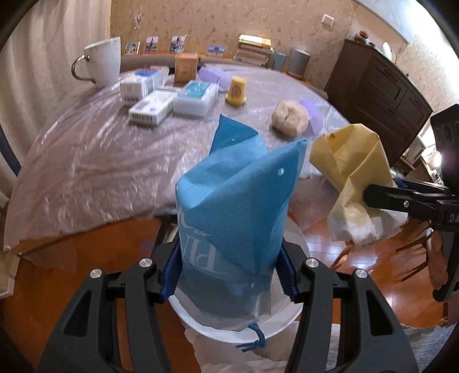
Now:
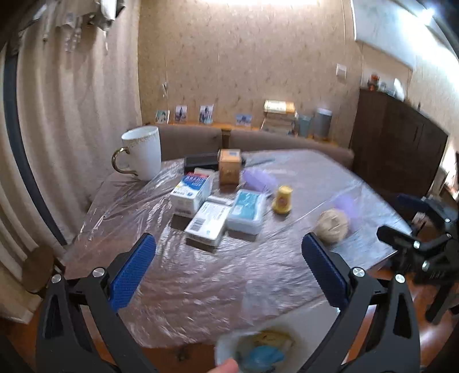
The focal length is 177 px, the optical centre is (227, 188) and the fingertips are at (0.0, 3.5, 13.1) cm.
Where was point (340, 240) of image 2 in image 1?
[298, 133]
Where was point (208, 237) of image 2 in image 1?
[150, 114]
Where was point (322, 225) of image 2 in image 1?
[276, 112]
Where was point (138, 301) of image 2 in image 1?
[70, 184]
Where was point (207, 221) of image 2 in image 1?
[152, 102]
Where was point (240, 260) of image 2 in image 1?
[180, 135]
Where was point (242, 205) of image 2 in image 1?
[191, 89]
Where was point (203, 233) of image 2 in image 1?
[146, 112]
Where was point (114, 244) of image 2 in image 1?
[62, 140]
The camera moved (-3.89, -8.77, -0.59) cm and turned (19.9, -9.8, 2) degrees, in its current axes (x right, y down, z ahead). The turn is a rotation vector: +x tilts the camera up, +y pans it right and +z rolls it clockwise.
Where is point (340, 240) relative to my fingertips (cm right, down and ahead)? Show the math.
Match in image 1: (298, 133)
Lens distortion: too large to triangulate
Depth ≈ 23.8 cm
Right of the camera ≈ 18.5 cm
Down from the camera ≈ 8.6 cm
Offset = (right, down, depth) - fingertips = (18.5, 8.6, 23.8) - (0.0, 3.5, 13.1) = (18.5, 5.1, 10.7) cm
Would the fingertips close on that exact spot? no
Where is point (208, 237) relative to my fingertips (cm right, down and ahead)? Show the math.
Match in image 1: (150, 114)
Lens distortion: too large to triangulate
Depth ≈ 24.2 cm
Right of the camera ≈ -2.7 cm
Down from the camera ≈ 7.0 cm
Offset = (right, down, depth) - fingertips = (-2.7, 7.0, 24.2) - (0.0, 3.5, 13.1) = (-2.7, 3.5, 11.1) cm
Would the fingertips close on that exact spot? no
